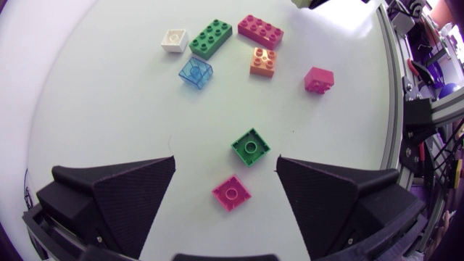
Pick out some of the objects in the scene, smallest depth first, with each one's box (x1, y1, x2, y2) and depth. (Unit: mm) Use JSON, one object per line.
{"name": "pink toy brick", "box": [212, 174, 251, 212], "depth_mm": 166}
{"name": "pink toy brick", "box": [304, 67, 334, 94], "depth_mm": 173}
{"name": "green toy brick", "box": [231, 128, 270, 167], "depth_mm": 178}
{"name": "orange toy brick", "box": [250, 47, 276, 78], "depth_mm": 196}
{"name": "translucent blue toy brick", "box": [179, 57, 213, 90], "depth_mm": 199}
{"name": "pink toy brick", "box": [238, 14, 284, 50], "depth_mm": 207}
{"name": "green toy brick", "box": [189, 20, 232, 60], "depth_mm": 209}
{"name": "white toy brick", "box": [161, 30, 188, 52], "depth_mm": 217}

